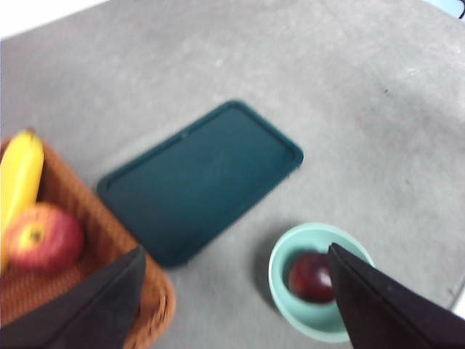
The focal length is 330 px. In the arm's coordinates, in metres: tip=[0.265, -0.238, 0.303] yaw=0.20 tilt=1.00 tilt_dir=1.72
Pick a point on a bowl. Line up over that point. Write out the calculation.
Bowl: at (287, 279)
Spot straight below the gripper: below the image
Error right in the image ≈ 0.076 m
Error up in the image ≈ 0.086 m
Image right, in the arm's axes = (cos(yaw), sin(yaw)) = (cos(0.20), sin(0.20)) = (0.980, 0.199)
Image up, in the arm's axes = (-sin(yaw), cos(yaw)) = (-0.199, 0.980)
Move = error right · image right + error up · image up = 0.076 · (0.980, 0.199) + 0.086 · (-0.199, 0.980) = (0.057, 0.099) m
Target = tip + move = (0.265, -0.238) + (0.057, 0.099) = (0.322, -0.139) m
Length of the move = √(0.057² + 0.099²) = 0.114 m
Already lined up (within 0.02 m)? 0.114 ≥ 0.02, so no
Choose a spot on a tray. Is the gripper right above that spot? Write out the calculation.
Tray: at (200, 178)
Spot straight below the gripper: below the image
Error right in the image ≈ -0.036 m
Error up in the image ≈ 0.222 m
Image right, in the arm's axes = (cos(yaw), sin(yaw)) = (cos(0.20), sin(0.20)) = (0.980, 0.199)
Image up, in the arm's axes = (-sin(yaw), cos(yaw)) = (-0.199, 0.980)
Move = error right · image right + error up · image up = -0.036 · (0.980, 0.199) + 0.222 · (-0.199, 0.980) = (-0.079, 0.210) m
Target = tip + move = (0.265, -0.238) + (-0.079, 0.210) = (0.186, -0.028) m
Length of the move = √((-0.079)² + 0.210²) = 0.224 m
Lined up (within 0.02 m)? 0.224 ≥ 0.02, so no
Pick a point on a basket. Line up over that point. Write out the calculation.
Basket: at (110, 241)
Spot straight below the gripper: below the image
Error right in the image ≈ -0.121 m
Error up in the image ≈ 0.103 m
Image right, in the arm's axes = (cos(yaw), sin(yaw)) = (cos(0.20), sin(0.20)) = (0.980, 0.199)
Image up, in the arm's axes = (-sin(yaw), cos(yaw)) = (-0.199, 0.980)
Move = error right · image right + error up · image up = -0.121 · (0.980, 0.199) + 0.103 · (-0.199, 0.980) = (-0.139, 0.077) m
Target = tip + move = (0.265, -0.238) + (-0.139, 0.077) = (0.126, -0.161) m
Length of the move = √((-0.139)² + 0.077²) = 0.159 m
Already lined up (within 0.02 m)? 0.159 ≥ 0.02, so no
